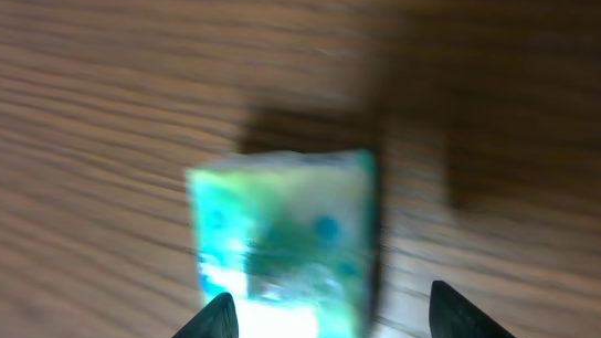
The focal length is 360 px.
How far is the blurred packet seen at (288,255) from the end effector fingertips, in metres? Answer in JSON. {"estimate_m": 0.019}
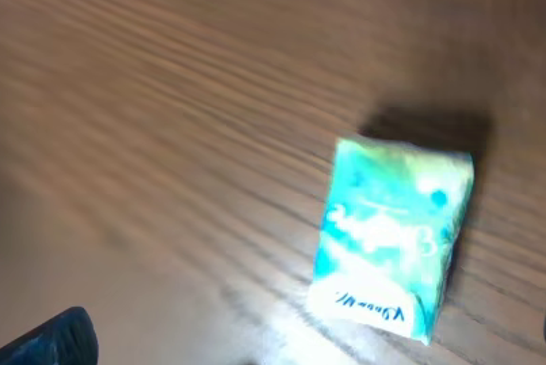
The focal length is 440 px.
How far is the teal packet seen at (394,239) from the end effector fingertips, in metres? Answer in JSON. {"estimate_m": 0.077}
